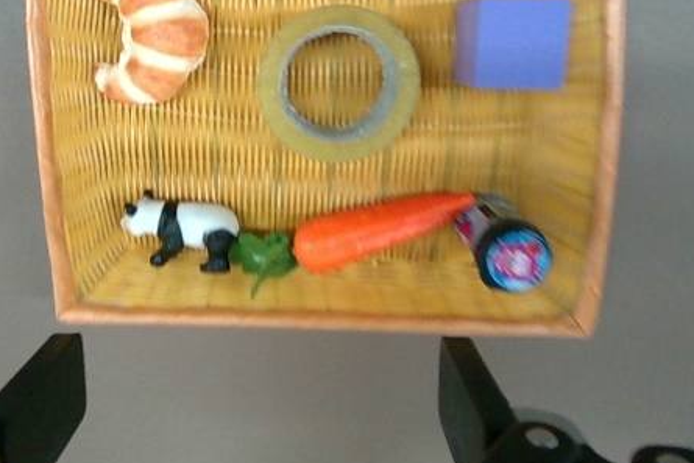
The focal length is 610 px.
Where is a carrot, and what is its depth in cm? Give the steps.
Location: (334, 239)
Edge pixels: (296, 252), (472, 194)
Apparent size = √((472 − 296)² + (252 − 194)²) = 185 px
Physical size ≈ 14.4 cm
Distance from the camera = focal length × physical size ÷ apparent size = 610 × 14.4 ÷ 185 = 47.5 cm
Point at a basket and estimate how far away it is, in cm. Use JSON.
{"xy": [538, 148], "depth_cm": 47.0}
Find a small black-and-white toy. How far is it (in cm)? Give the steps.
Location: (181, 223)
Edge pixels: (120, 221), (232, 244)
Apparent size = √((232 − 120)² + (244 − 221)²) = 114 px
Physical size ≈ 8.8 cm
Distance from the camera = focal length × physical size ÷ apparent size = 610 × 8.8 ÷ 114 = 47.1 cm
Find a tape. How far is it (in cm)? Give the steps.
Location: (373, 133)
Edge pixels: (258, 83), (418, 83)
Apparent size = 418 − 258 = 160 px
Physical size ≈ 11.2 cm
Distance from the camera = focal length × physical size ÷ apparent size = 610 × 11.2 ÷ 160 = 42.7 cm
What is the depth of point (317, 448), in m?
0.529
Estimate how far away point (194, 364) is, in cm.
51.5
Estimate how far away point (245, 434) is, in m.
0.527
